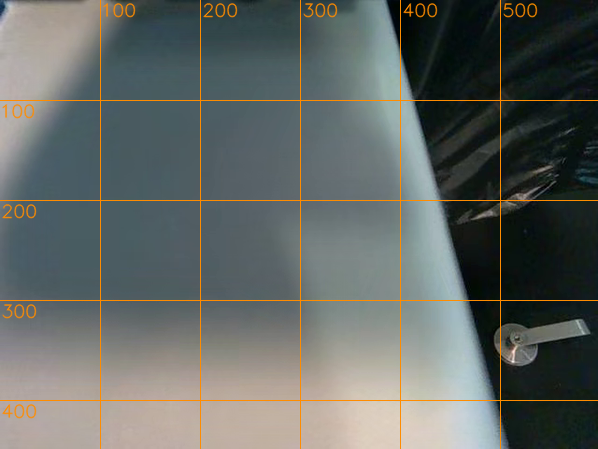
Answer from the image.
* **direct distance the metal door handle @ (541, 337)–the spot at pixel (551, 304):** 5.3 cm.
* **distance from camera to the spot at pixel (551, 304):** 56.6 cm.
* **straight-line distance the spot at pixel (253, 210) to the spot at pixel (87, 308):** 1.6 cm.
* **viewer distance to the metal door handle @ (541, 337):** 55.6 cm.
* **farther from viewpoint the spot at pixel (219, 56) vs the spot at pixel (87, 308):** The spot at pixel (219, 56).
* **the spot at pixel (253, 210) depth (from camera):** 3.4 cm.
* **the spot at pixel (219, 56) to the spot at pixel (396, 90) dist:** 2.4 cm.
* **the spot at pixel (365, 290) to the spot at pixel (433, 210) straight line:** 1.7 cm.
